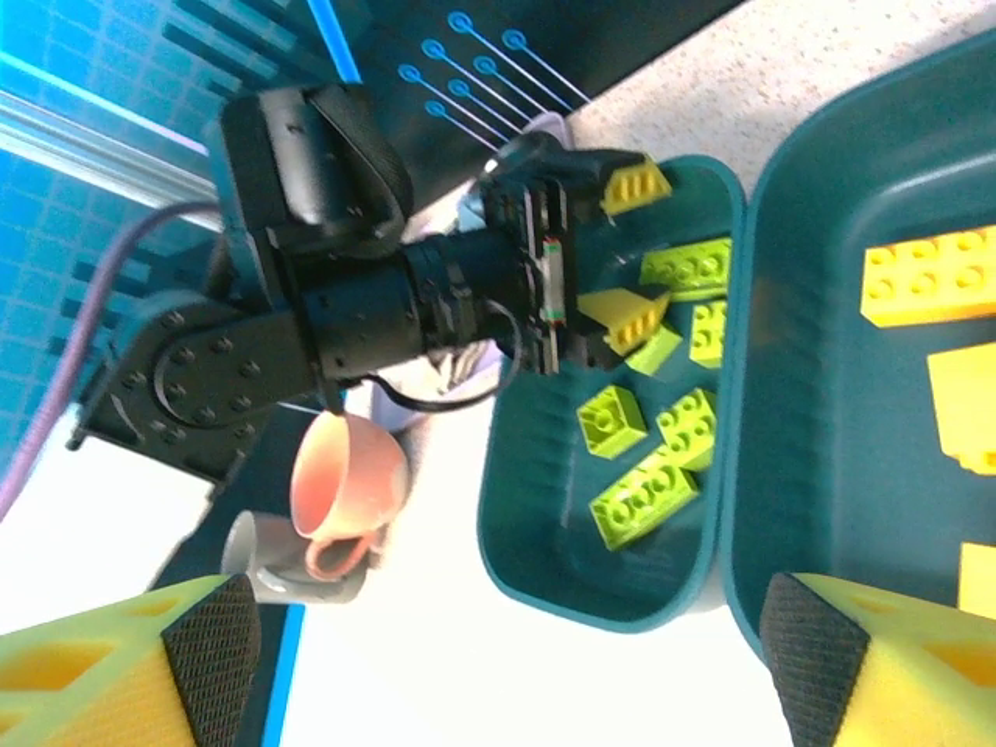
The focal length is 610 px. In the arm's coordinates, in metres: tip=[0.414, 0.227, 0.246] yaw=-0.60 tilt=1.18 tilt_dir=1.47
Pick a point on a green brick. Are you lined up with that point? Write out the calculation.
Green brick: at (613, 427)
Where the gripper would land if lowered straight down: (982, 657)
Offset right in the picture ≈ -0.140 m
Offset up in the picture ≈ 0.134 m
Picture right, in the arm's axes = (cos(yaw), sin(yaw)) = (cos(-0.60), sin(-0.60)) = (0.825, -0.565)
Picture up, in the arm's axes = (-sin(yaw), cos(yaw)) = (0.565, 0.825)
Move = offset right × picture right + offset up × picture up = -0.140 × (0.825, -0.565) + 0.134 × (0.565, 0.825) = (-0.040, 0.190) m
New position = tip + move = (0.414, 0.227) + (-0.040, 0.190) = (0.374, 0.417) m
Distance to move = √((-0.040)² + 0.190²) = 0.194 m
Lined up (within 0.02 m)? 0.194 ≥ 0.02, so no
